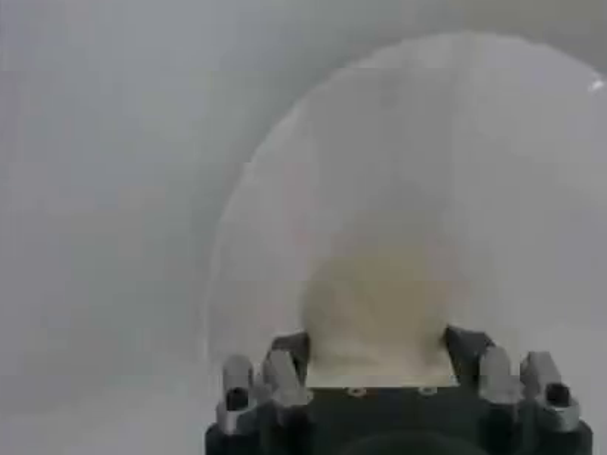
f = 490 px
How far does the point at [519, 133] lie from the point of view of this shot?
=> The estimated depth of the point at [519, 133] from the camera is 279 mm.
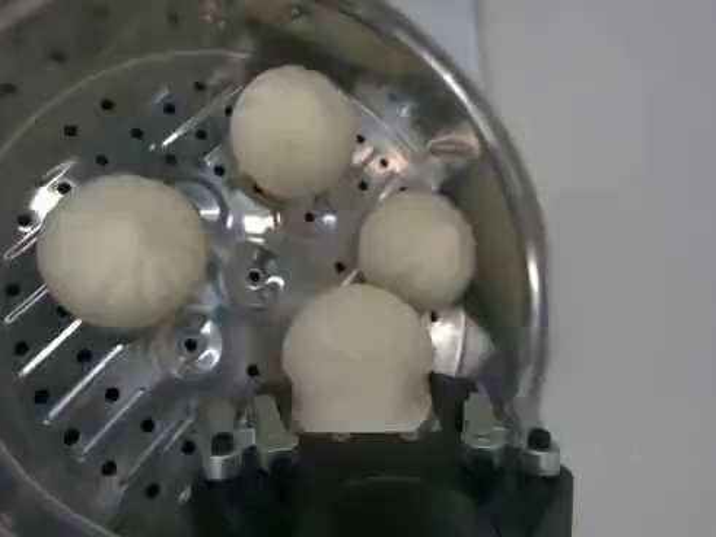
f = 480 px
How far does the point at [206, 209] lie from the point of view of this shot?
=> The estimated depth of the point at [206, 209] from the camera is 271 mm.
